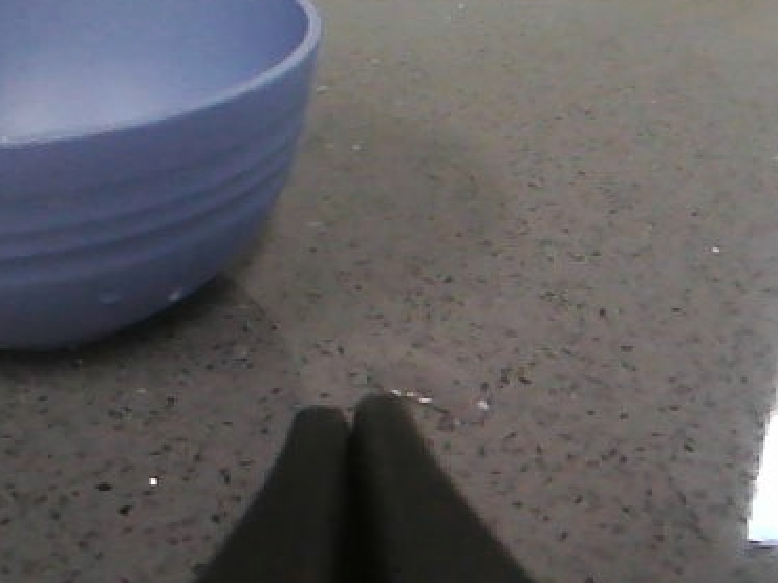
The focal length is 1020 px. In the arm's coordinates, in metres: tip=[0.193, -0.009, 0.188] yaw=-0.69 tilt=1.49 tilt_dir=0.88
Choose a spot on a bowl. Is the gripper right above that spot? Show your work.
Bowl: pixel (11, 152)
Where the gripper would land: below the image
Gap right in the image ≈ -0.063 m
Gap up in the image ≈ 0.084 m
Image right, in the arm's axes = (cos(yaw), sin(yaw)) = (cos(-0.69), sin(-0.69)) = (0.771, -0.637)
Image up, in the arm's axes = (-sin(yaw), cos(yaw)) = (0.637, 0.771)
Move = gap right × image right + gap up × image up = -0.063 × (0.771, -0.637) + 0.084 × (0.637, 0.771) = (0.005, 0.105) m
Goal = tip + move = (0.193, -0.009) + (0.005, 0.105) = (0.198, 0.096) m
Length of the move = √(0.005² + 0.105²) = 0.105 m
Lined up (within 0.02 m)? 0.105 ≥ 0.02, so no
